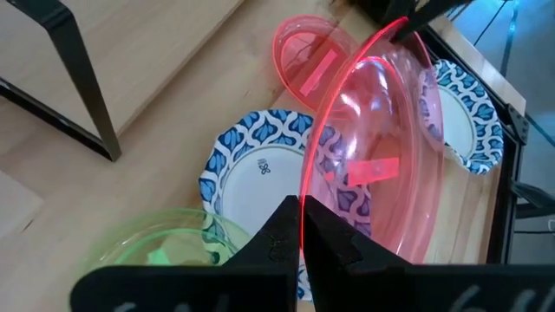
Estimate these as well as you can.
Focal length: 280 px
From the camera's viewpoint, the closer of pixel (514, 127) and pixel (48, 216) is pixel (48, 216).
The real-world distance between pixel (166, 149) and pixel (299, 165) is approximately 14.3cm.
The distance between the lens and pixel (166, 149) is 26.8cm.
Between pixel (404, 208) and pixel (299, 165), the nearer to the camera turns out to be pixel (404, 208).
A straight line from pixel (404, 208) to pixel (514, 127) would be 53.8cm long.
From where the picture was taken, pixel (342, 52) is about 41.0cm away.
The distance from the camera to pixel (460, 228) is 40.7cm.
